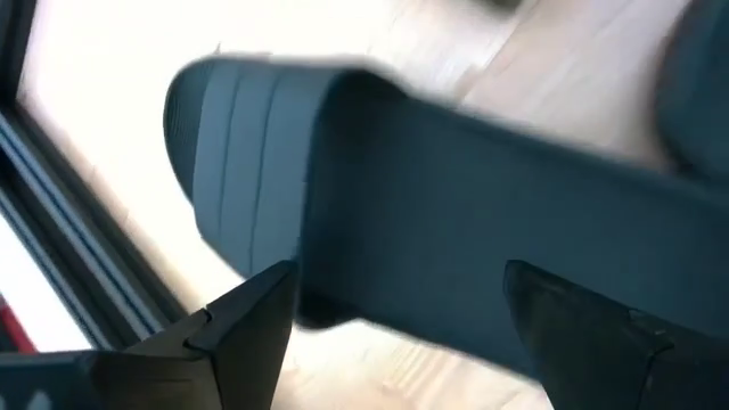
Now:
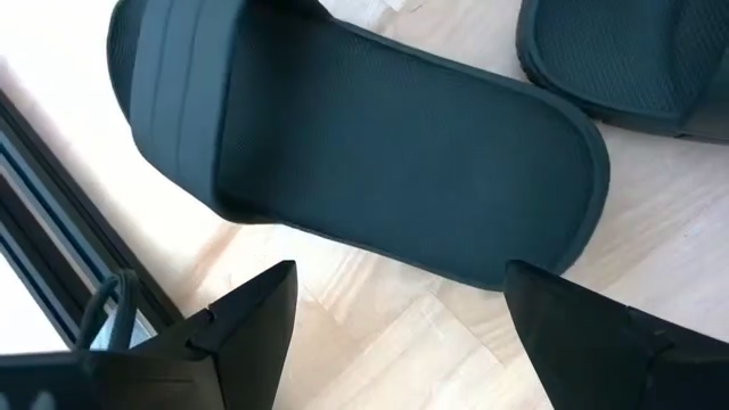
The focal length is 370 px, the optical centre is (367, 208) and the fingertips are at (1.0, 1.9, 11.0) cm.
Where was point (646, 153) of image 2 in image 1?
out of view
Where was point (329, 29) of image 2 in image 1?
[409, 111]
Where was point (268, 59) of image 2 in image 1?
[339, 144]
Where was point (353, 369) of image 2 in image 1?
out of view
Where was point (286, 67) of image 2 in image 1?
[360, 151]
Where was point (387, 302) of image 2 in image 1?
[481, 396]
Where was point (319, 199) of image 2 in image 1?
[399, 293]
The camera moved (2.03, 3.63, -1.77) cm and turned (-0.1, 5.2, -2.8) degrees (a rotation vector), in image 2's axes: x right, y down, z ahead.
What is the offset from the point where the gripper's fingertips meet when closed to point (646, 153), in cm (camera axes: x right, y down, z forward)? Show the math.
Match in image 1: out of view, so can't triangulate
Depth: about 13.5 cm
Right of the camera: about 10.3 cm
Down from the camera: about -2.1 cm
Offset = (right, down, depth) - fingertips = (10.3, -2.1, 13.5) - (1.0, 1.9, 11.0) = (9.3, -4.0, 2.5) cm
Would closing now pinch that exact spot? no
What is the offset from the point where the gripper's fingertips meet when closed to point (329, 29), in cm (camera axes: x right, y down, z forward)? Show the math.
Match in image 1: (409, 111)
Lens distortion: small
Corrected for the turn = (409, 111) rotated by (0.1, -5.2, 2.8) degrees = (380, 112)
Shift in y = 112 - 29 = 83 px
Pixels from centre = 112 - 208 = -96 px
Depth = (focal length * move down - pixels from centre * move ahead) / shift = (370 * 3.63 - (-96) * (-1.77)) / 83 = (1343.1 - 169.92) / 83 = 1173.18 / 83 = 14.1 cm
Right of the camera = (x - centre x) * depth / focal length = (329 - 367) * 14.1 / 370 = -1.4 cm
Down from the camera = (y - centre y) * depth / focal length = (29 - 208) * 14.1 / 370 = -6.8 cm
Offset = (right, down, depth) - fingertips = (-1.4, -6.8, 14.1) - (1.0, 1.9, 11.0) = (-2.4, -8.7, 3.1) cm
Would closing now pinch that exact spot? no
